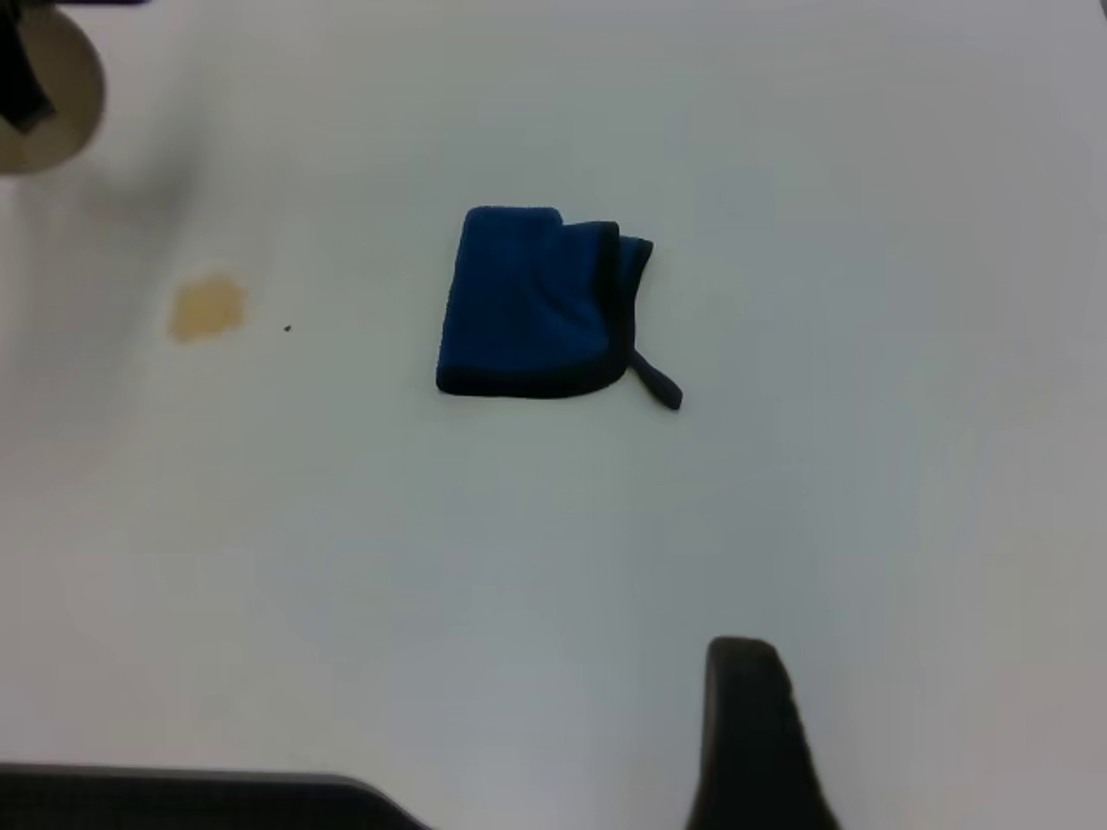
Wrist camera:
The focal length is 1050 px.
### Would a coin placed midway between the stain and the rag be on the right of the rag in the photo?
No.

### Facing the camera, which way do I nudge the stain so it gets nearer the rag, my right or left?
Left.

